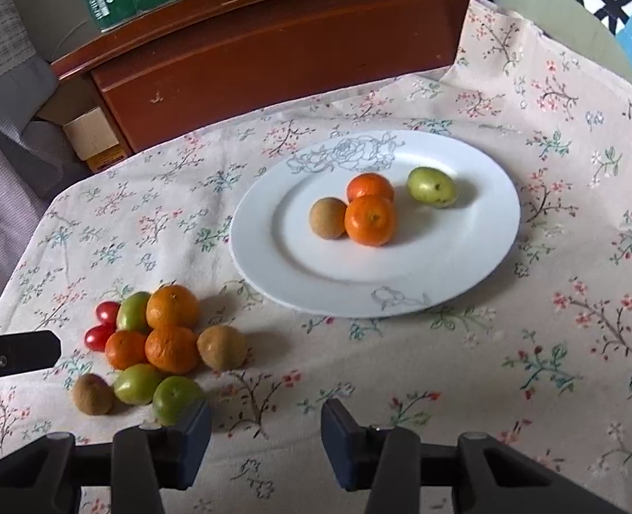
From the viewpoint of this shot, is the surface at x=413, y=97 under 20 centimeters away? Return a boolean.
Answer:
False
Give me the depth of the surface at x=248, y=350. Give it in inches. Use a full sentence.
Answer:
The distance between the lens and the surface at x=248, y=350 is 9.5 inches.
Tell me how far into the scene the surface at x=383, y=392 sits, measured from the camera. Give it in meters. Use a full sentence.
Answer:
The surface at x=383, y=392 lies at roughly 0.202 meters from the camera.
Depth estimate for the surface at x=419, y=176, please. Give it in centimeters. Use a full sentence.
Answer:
Seen from the camera, the surface at x=419, y=176 lies at a depth of 28.0 centimeters.
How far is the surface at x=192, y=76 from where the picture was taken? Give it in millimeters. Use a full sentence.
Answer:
Along the camera's viewing axis, the surface at x=192, y=76 is 423 millimeters out.
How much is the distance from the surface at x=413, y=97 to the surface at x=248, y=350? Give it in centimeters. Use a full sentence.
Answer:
The surface at x=413, y=97 and the surface at x=248, y=350 are 31.8 centimeters apart.
